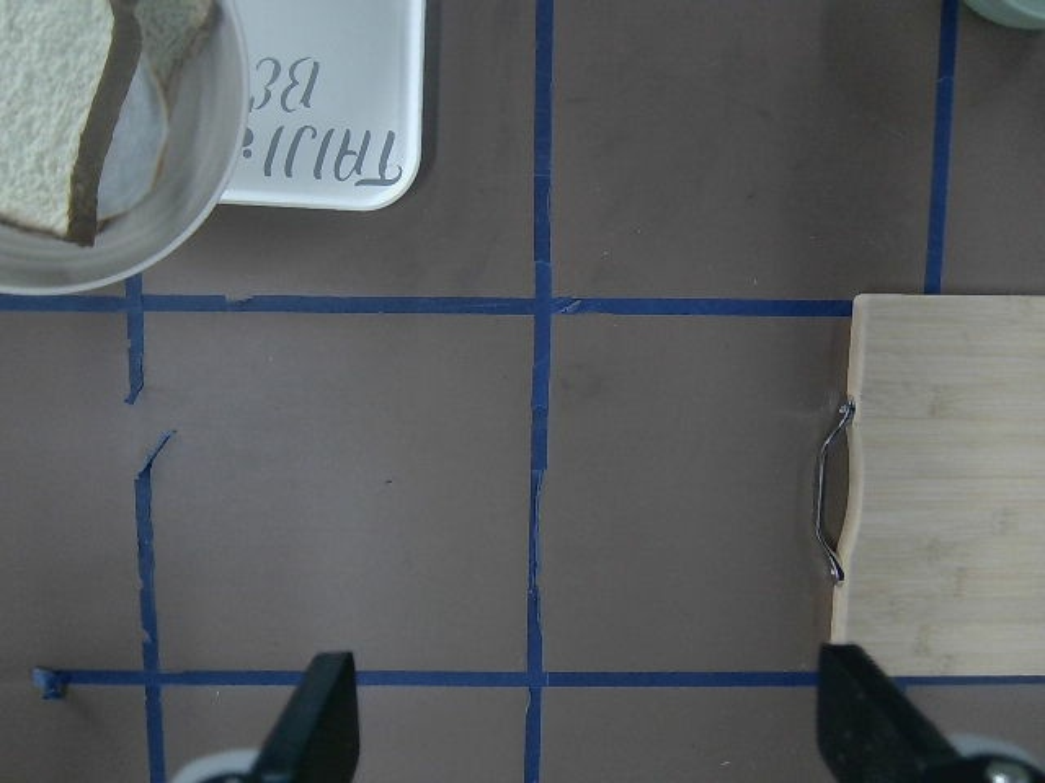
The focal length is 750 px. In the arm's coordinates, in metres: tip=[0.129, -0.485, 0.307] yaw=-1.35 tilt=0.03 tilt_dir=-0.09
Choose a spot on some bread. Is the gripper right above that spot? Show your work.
Bread: pixel (71, 53)
Spot straight below the gripper: (542, 453)
Error right in the picture ~ -0.175 m
Error up in the picture ~ 0.178 m
Picture right, in the arm's axes = (cos(yaw), sin(yaw)) = (cos(-1.35), sin(-1.35)) = (0.219, -0.976)
Picture up, in the arm's axes = (-sin(yaw), cos(yaw)) = (0.976, 0.219)
Move = error right * picture right + error up * picture up = -0.175 * (0.219, -0.976) + 0.178 * (0.976, 0.219) = (0.135, 0.210) m
New position = tip + move = (0.129, -0.485) + (0.135, 0.210) = (0.264, -0.275) m
Length of the move = sqrt(0.135**2 + 0.210**2) = 0.250 m
Lined up (within 0.02 m)? 0.250 >= 0.02, so no
